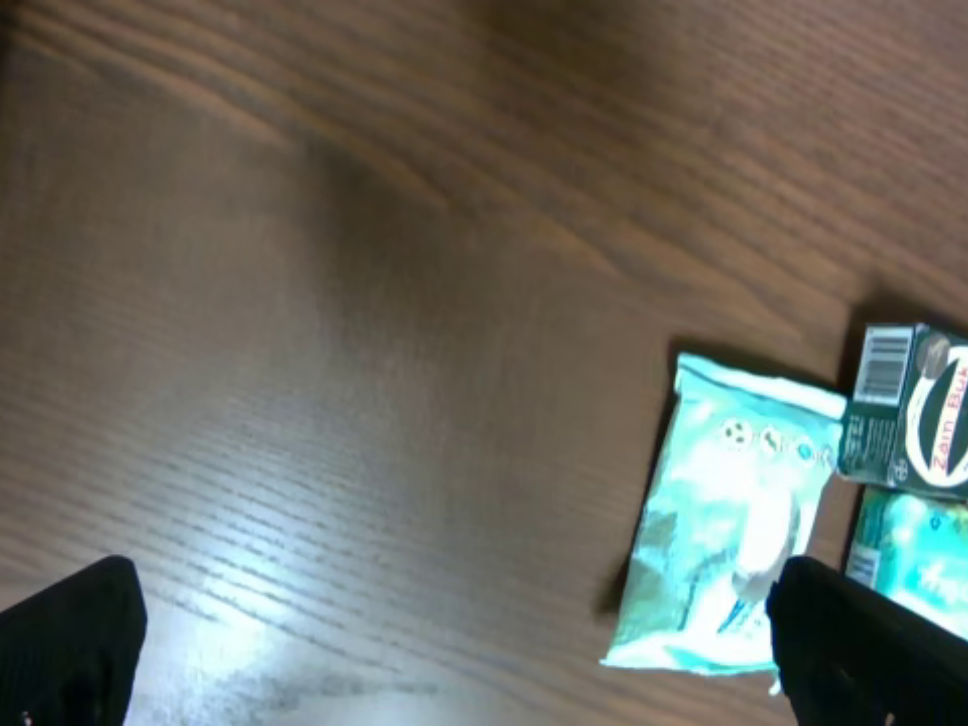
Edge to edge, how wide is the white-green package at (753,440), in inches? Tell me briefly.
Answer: The white-green package at (753,440): about 2.4 inches.
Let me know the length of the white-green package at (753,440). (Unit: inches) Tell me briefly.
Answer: 4.6 inches.
